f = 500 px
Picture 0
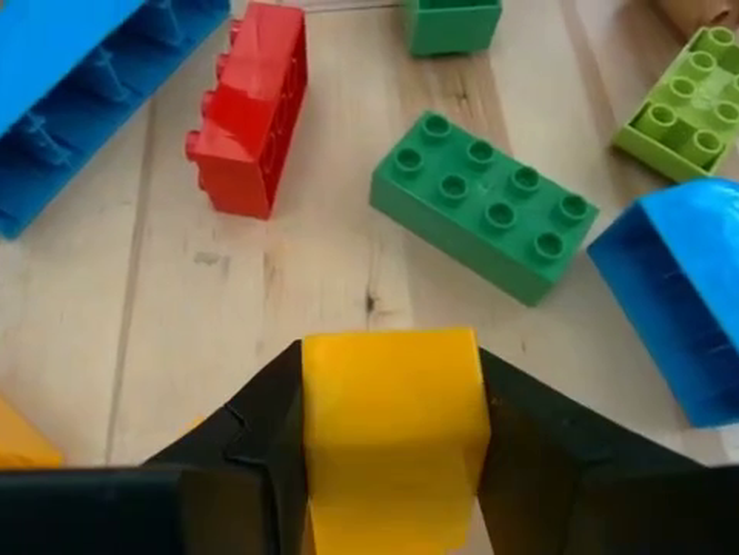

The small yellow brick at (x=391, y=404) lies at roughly 87 mm from the camera.
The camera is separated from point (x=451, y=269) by 166 mm.
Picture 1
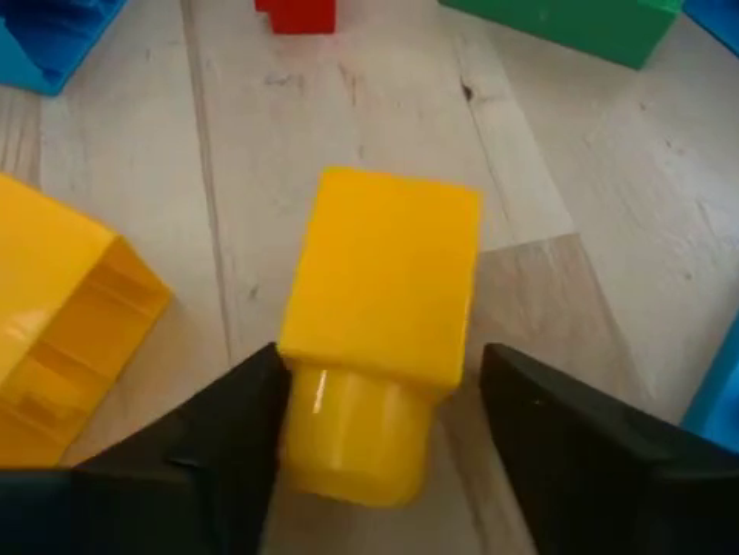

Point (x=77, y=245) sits 91 mm from the camera.
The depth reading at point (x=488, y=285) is 124 mm.
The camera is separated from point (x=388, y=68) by 150 mm.
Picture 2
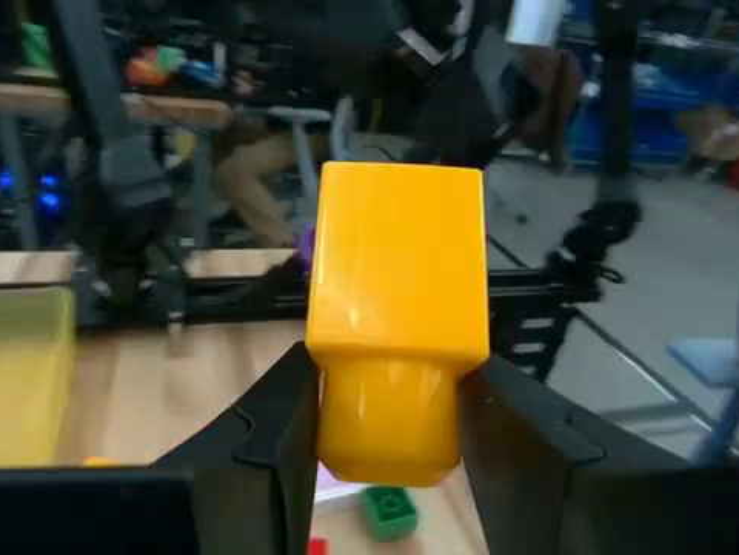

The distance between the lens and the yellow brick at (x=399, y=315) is 94 mm.
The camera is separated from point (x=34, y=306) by 464 mm.
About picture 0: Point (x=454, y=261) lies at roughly 167 mm from the camera.
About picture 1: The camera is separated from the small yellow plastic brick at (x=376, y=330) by 86 mm.
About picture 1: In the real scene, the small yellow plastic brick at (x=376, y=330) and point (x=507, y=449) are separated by 34 mm, point to point.
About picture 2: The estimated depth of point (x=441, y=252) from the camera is 100 mm.
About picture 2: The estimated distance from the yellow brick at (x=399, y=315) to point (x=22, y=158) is 1986 mm.
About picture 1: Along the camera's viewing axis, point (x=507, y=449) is 94 mm out.
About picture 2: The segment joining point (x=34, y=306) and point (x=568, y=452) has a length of 533 mm.
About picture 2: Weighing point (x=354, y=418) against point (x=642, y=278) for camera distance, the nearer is point (x=354, y=418).
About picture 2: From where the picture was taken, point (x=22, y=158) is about 1629 mm away.
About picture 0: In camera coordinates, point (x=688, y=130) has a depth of 172 mm.
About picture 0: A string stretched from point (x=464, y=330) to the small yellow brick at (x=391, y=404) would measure 20 mm.
